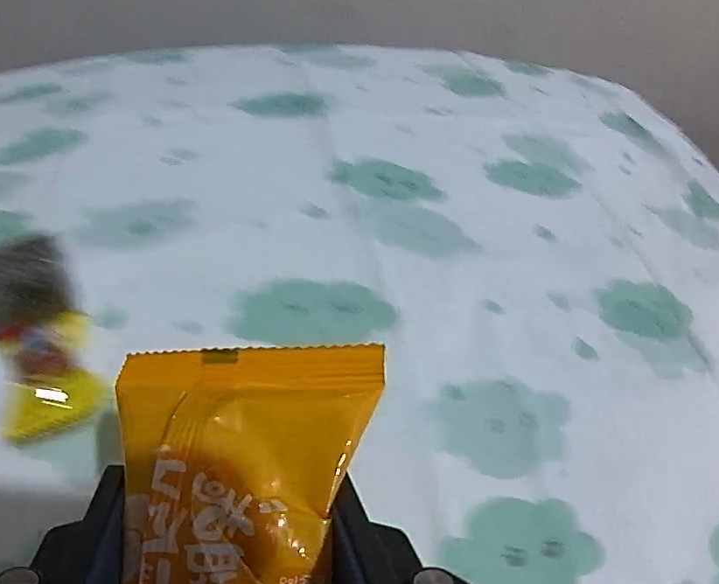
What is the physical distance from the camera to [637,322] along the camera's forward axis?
0.263 metres

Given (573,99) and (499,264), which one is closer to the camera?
(499,264)

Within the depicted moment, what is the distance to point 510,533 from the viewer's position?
0.173 meters

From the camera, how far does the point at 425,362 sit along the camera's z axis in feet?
0.730

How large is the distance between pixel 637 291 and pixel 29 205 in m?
0.354

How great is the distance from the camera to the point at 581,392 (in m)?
0.224

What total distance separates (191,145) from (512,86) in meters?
0.316

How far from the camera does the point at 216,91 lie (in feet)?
1.286

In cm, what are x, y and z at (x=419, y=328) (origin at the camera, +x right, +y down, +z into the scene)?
(2.7, 1.6, 23.6)

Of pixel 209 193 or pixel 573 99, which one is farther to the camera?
pixel 573 99

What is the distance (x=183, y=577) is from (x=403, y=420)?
0.401 ft

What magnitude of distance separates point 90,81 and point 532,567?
0.471m

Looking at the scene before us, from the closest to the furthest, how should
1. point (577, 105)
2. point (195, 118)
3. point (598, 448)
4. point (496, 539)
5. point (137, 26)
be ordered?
point (496, 539) → point (598, 448) → point (195, 118) → point (577, 105) → point (137, 26)

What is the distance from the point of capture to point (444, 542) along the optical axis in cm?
16.8

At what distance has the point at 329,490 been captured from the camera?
102mm

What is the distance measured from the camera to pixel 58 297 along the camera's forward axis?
19.8 cm

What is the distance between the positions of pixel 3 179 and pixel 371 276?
0.241 metres

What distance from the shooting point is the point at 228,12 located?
1003 millimetres

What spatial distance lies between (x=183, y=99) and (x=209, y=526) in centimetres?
36.0

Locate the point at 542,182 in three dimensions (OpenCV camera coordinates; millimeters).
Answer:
(128, -75, 349)

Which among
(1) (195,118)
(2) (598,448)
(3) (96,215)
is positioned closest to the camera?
(2) (598,448)

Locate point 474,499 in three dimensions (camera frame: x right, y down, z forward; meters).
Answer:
(0.044, 0.072, 0.181)

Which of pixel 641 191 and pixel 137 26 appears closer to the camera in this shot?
pixel 641 191
